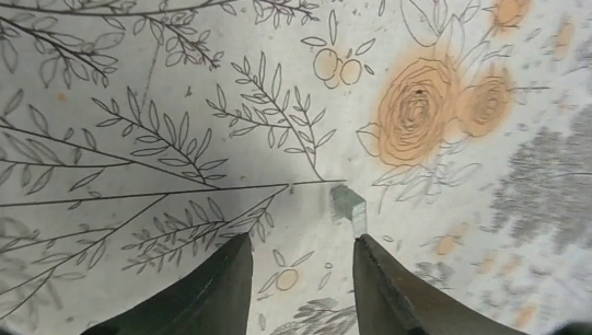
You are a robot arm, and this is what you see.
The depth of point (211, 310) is 9.1 cm.
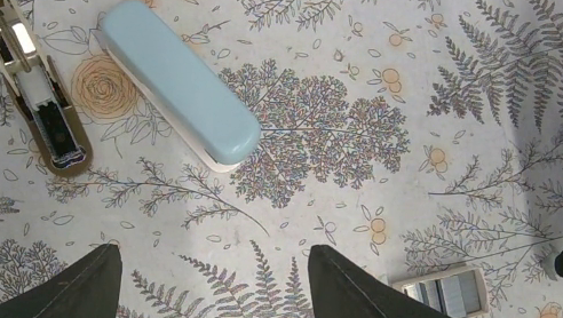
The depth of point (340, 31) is 32.3 cm.
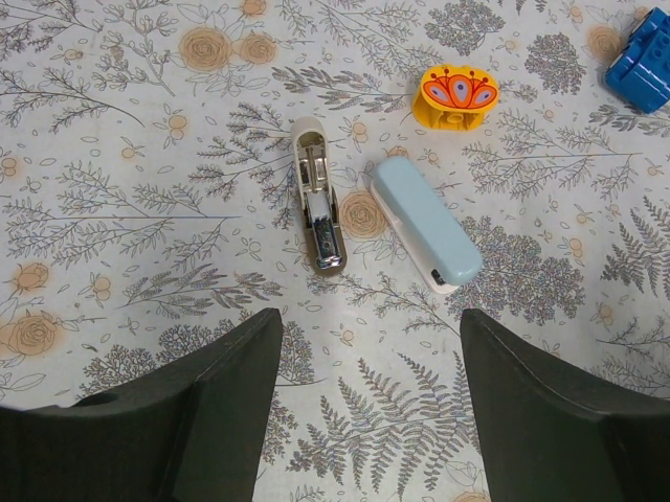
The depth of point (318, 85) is 36.9 cm.
